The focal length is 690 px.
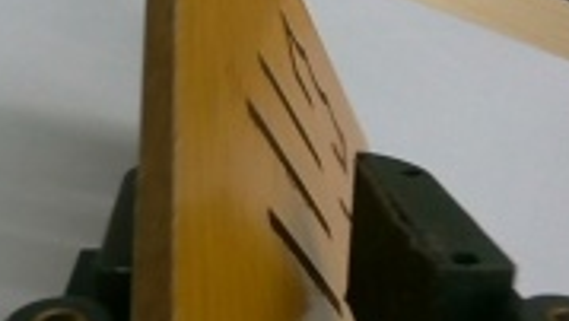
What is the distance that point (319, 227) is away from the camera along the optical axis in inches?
4.72

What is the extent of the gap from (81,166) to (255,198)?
10.3cm

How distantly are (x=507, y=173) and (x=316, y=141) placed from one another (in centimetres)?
13.3

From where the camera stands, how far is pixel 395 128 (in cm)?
24.6

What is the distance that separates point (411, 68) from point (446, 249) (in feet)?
0.648

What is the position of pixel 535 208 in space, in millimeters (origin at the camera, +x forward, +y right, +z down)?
(258, 90, 17)

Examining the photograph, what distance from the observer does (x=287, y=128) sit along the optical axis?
4.68 inches

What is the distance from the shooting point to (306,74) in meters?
0.167

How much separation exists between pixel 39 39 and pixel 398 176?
0.130m

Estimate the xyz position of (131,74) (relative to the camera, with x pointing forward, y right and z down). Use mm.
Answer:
(202, -46, -25)

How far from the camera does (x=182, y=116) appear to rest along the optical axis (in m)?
0.071

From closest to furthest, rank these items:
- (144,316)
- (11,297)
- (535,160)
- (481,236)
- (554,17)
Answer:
(144,316)
(481,236)
(11,297)
(535,160)
(554,17)

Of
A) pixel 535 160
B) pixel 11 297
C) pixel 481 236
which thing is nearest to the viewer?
pixel 481 236

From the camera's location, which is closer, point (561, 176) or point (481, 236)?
point (481, 236)

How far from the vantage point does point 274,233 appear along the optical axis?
0.292 ft

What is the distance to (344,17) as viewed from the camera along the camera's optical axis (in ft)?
0.883

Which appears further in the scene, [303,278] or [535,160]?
[535,160]

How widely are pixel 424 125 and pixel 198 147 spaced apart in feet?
0.630

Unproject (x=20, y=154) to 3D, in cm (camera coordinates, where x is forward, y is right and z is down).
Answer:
(16.9, -6.7, -0.2)

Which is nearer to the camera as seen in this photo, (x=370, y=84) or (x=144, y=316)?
(x=144, y=316)

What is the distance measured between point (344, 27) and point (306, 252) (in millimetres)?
177

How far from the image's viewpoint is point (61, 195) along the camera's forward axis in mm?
168

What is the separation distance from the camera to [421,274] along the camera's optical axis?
8.1 centimetres
